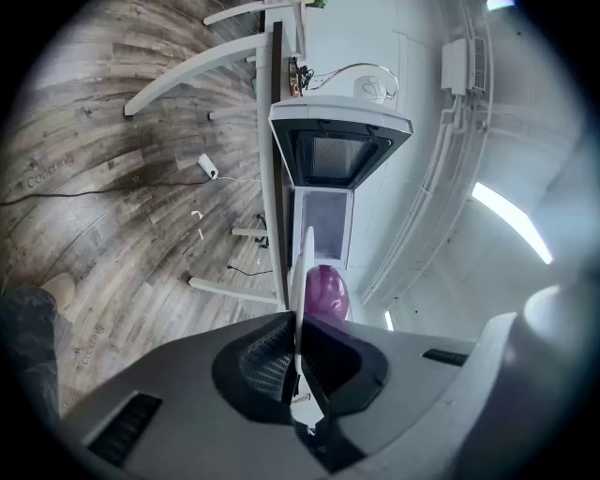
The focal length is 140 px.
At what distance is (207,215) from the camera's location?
1051 mm

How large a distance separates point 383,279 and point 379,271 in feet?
0.993

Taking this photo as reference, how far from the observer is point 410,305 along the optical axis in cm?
294.1

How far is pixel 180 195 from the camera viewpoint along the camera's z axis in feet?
2.446

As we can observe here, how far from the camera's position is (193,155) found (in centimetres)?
78.8

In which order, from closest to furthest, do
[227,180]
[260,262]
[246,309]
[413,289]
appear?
1. [227,180]
2. [246,309]
3. [260,262]
4. [413,289]

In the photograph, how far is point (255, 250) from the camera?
7.163ft

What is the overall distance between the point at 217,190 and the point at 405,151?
2.878 m

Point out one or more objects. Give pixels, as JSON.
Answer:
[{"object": "eggplant", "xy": [327, 293]}]

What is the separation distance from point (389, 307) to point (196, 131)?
4.982 meters

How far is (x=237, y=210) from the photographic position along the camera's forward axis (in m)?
1.557

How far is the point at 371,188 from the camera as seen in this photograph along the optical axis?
7.810 feet

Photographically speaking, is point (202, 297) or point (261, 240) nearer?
point (202, 297)

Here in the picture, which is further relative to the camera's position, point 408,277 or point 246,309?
point 408,277

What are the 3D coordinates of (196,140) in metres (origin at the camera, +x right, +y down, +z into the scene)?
(-0.757, -0.724, 0.772)

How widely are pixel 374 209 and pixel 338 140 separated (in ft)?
9.168

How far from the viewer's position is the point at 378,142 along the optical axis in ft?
0.703

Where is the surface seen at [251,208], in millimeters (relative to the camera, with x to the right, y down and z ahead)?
(-691, -436, 1946)
